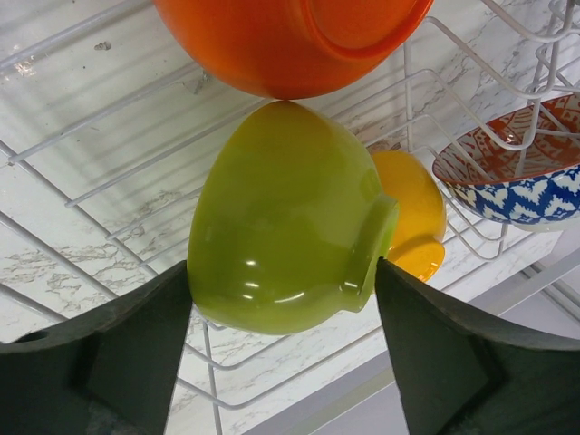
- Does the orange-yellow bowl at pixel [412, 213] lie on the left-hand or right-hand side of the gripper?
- right
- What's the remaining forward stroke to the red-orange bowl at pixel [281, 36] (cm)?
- 2.7 cm
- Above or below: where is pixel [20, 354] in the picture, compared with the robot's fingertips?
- below
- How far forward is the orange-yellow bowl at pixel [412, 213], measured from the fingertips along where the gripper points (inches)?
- 2.3 in
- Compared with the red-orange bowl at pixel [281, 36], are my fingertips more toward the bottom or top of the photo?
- bottom
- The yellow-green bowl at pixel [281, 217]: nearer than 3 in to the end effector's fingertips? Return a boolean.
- true
